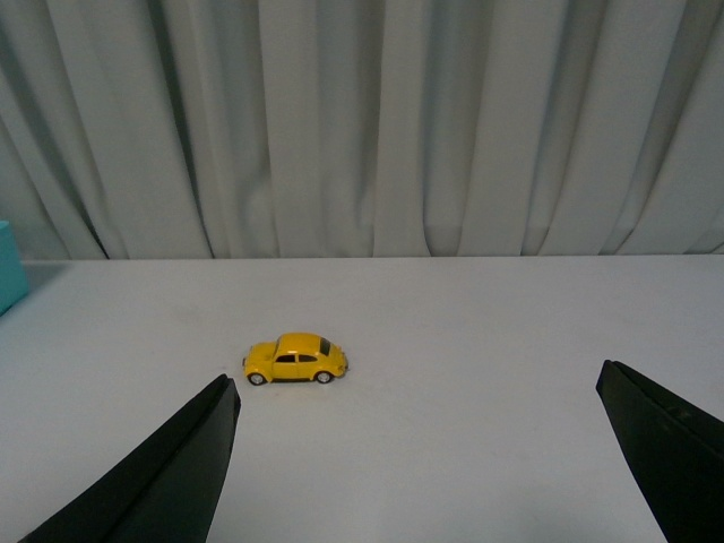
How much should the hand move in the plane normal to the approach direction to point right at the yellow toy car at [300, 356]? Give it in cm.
left: 6.9 / down: 21.8

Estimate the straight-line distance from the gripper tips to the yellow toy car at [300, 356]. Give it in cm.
35.1

